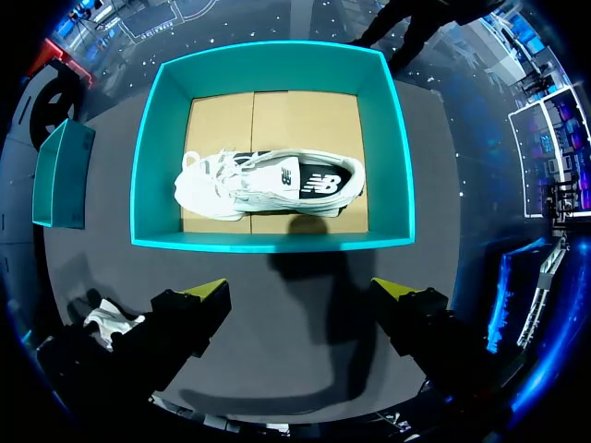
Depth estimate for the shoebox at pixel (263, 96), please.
about 33.9 centimetres
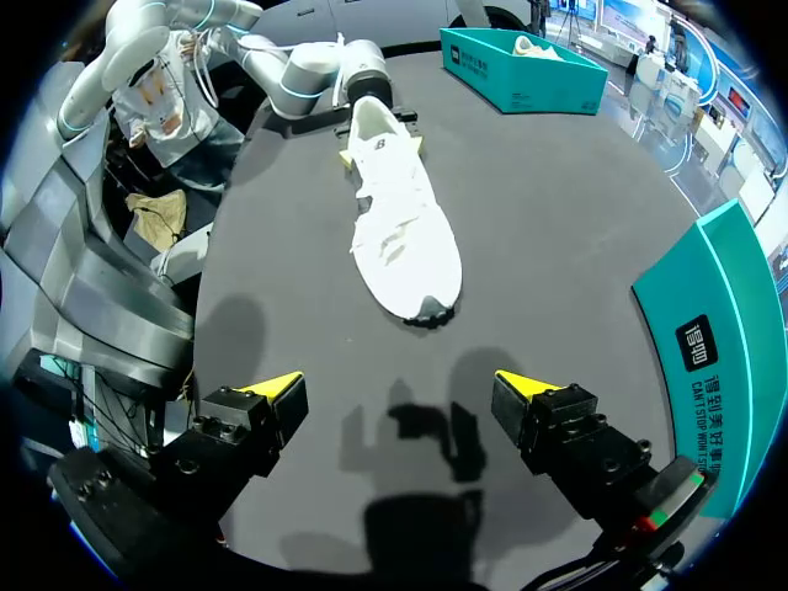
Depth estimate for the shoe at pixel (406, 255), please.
about 23.8 centimetres
